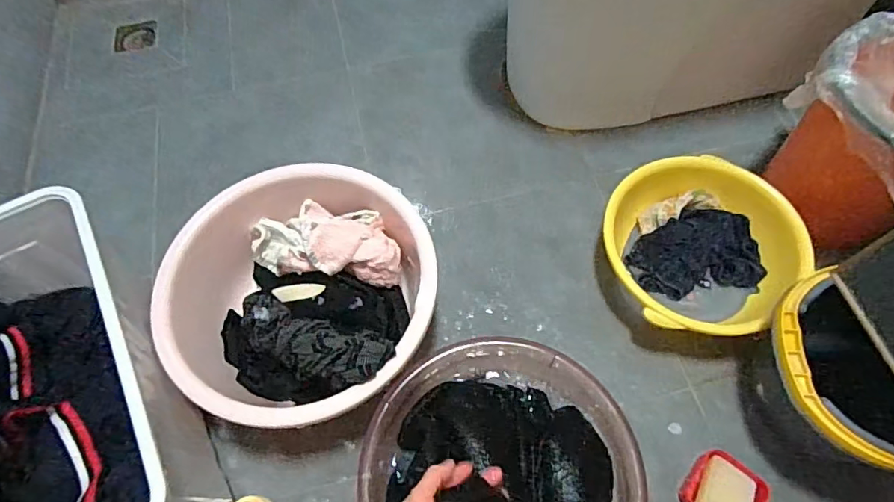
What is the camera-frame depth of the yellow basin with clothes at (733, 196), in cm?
83.0
